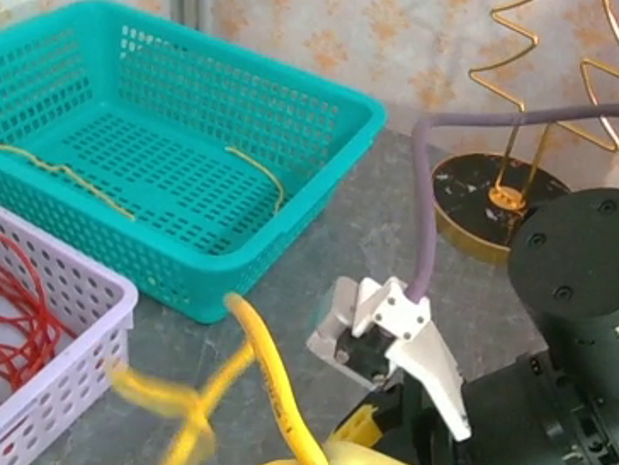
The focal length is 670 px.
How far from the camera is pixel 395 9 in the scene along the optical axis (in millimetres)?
744

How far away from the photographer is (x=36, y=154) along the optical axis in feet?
2.126

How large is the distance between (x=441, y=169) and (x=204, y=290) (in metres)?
0.311

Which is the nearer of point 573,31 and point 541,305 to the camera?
point 541,305

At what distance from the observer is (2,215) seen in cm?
46.5

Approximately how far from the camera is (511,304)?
571mm

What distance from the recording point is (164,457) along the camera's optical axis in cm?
43.2

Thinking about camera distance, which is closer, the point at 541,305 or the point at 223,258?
the point at 541,305

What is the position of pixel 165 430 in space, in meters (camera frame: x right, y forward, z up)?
(-0.096, 0.447, -0.132)

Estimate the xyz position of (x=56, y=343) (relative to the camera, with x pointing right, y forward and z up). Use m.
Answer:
(-0.185, 0.489, -0.081)

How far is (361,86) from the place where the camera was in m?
0.821

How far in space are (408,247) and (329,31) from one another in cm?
32.6

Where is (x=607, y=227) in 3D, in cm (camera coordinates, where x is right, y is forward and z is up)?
(10.6, 23.5, 0.2)

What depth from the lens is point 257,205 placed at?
0.627 metres

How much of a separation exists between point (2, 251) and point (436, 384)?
0.354m

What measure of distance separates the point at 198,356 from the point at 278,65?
0.926 ft

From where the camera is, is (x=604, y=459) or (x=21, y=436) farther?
(x=21, y=436)

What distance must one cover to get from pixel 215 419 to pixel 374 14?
19.75 inches

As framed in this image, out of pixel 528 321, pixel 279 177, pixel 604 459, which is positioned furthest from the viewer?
pixel 279 177

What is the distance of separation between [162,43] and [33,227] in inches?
11.11

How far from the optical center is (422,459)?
0.281 m

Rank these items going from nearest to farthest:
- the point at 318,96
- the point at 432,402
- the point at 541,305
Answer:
the point at 541,305 < the point at 432,402 < the point at 318,96

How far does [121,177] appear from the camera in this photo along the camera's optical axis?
63.6 cm
